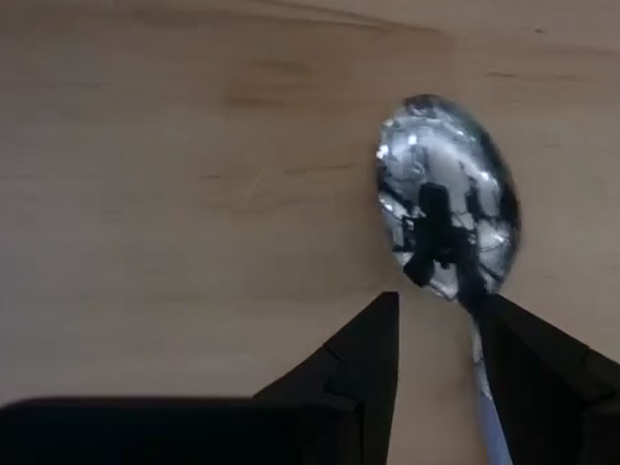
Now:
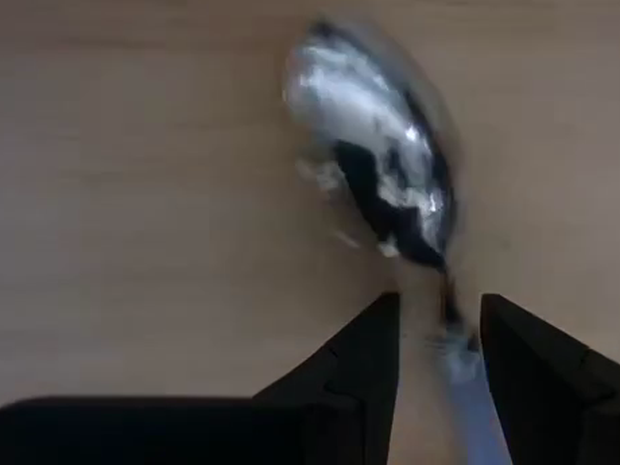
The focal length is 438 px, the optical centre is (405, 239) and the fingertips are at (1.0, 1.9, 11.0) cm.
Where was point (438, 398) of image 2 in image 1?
[472, 417]
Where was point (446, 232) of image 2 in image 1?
[509, 263]
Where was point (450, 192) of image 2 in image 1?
[517, 224]
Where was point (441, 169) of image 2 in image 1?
[510, 204]
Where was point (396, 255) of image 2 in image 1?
[455, 290]
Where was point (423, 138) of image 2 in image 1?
[497, 179]
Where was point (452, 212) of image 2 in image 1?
[516, 244]
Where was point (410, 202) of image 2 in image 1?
[479, 232]
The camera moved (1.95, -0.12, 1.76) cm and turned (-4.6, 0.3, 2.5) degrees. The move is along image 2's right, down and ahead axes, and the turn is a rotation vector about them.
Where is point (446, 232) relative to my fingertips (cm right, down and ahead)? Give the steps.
Same point in image 1: (509, 263)
Lens distortion: small
Corrected for the turn = (509, 263) rotated by (4.6, -0.3, -2.5) degrees = (507, 223)
Disparity in x = 507 − 446 = 61 px
Pixels from centre = 507 − 405 = 102 px
Depth = (focal length × move right − pixels from centre × move ahead) ÷ disparity = (438 × 1.95 − 102 × 1.76) ÷ 61 = (854.1 − 179.52) ÷ 61 = 674.58 ÷ 61 = 11.1 cm
Right of the camera = (x − centre x) × depth ÷ focal length = (446 − 405) × 11.1 ÷ 438 = 1.0 cm
Down from the camera = (y − centre y) × depth ÷ focal length = (232 − 239) × 11.1 ÷ 438 = -0.2 cm
Offset = (right, down, depth) − fingertips = (1.0, -0.2, 11.1) − (1.0, 1.9, 11.0) = (0.0, -2.1, 0.1) cm
Between the fingers? no
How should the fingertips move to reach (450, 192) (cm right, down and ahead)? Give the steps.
Same point in image 1: (517, 224)
Lens distortion: small
Corrected for the turn = (517, 224) rotated by (4.6, -0.3, -2.5) degrees = (514, 184)
Disparity in x = 514 − 450 = 64 px
Pixels from centre = 514 − 405 = 109 px
Depth = (focal length × move right − pixels from centre × move ahead) ÷ disparity = (438 × 1.95 − 109 × 1.76) ÷ 64 = (854.1 − 191.84) ÷ 64 = 662.26 ÷ 64 = 10.3 cm
Right of the camera = (x − centre x) × depth ÷ focal length = (450 − 405) × 10.3 ÷ 438 = 1.1 cm
Down from the camera = (y − centre y) × depth ÷ focal length = (192 − 239) × 10.3 ÷ 438 = -1.1 cm
Offset = (right, down, depth) − fingertips = (1.1, -1.1, 10.3) − (1.0, 1.9, 11.0) = (0.1, -3.0, -0.7) cm
Between the fingers? no
